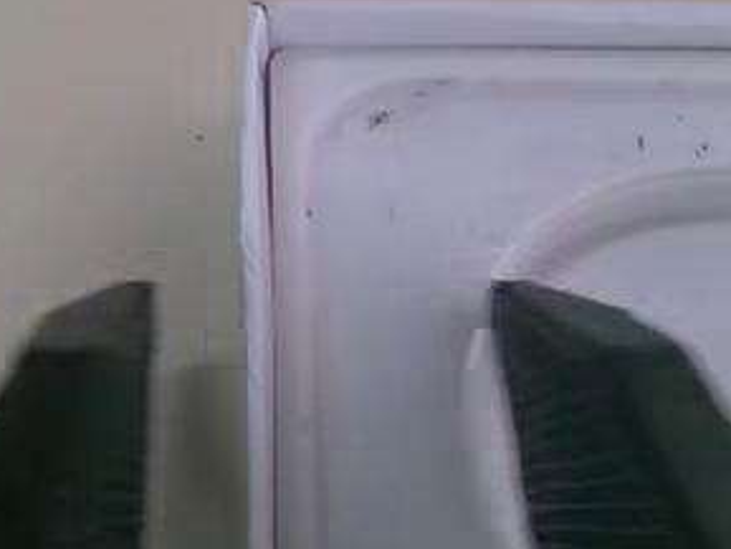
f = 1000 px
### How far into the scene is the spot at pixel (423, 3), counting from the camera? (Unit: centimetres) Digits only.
12.4

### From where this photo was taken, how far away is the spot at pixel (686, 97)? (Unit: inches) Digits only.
5.2

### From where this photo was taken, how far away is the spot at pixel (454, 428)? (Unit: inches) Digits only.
4.4

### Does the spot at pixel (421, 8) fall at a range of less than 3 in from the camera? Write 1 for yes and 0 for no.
0

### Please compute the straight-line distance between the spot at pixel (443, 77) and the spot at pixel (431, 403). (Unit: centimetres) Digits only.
4.1

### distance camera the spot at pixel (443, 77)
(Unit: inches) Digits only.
5.0

